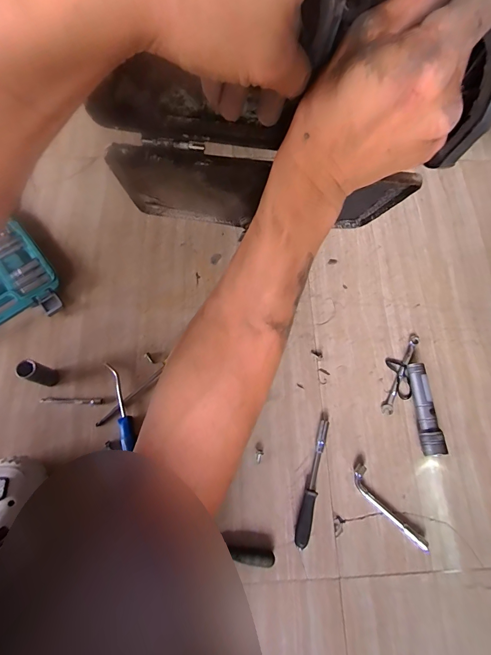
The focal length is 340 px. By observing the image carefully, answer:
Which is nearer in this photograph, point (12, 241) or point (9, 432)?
point (9, 432)

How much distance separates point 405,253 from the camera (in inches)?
26.95

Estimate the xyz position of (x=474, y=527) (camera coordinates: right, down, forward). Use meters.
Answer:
(0.343, 0.300, 0.508)

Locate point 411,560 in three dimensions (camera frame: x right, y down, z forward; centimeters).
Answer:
(24.0, 33.8, 49.2)

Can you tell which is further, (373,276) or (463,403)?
(373,276)

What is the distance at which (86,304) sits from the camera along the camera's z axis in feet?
2.047

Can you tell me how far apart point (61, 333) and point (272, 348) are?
0.507 metres

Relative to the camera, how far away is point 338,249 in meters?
0.680

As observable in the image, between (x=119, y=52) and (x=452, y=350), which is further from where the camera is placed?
(x=452, y=350)

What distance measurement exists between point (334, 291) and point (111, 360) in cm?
42.7

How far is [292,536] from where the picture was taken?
0.499m

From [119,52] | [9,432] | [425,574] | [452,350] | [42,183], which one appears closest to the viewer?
[119,52]

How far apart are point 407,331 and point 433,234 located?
9.22 inches

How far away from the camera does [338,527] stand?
0.508 m

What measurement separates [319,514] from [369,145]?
0.510 metres

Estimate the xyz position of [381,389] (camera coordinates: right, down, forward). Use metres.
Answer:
(0.235, 0.108, 0.587)

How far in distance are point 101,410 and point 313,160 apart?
50.4cm

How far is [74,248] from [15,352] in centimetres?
21.9

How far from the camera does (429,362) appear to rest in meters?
0.609

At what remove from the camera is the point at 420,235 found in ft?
2.298

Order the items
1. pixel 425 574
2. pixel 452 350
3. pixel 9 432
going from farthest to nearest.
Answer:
1. pixel 452 350
2. pixel 9 432
3. pixel 425 574

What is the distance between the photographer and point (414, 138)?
180mm

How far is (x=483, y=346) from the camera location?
0.611 metres
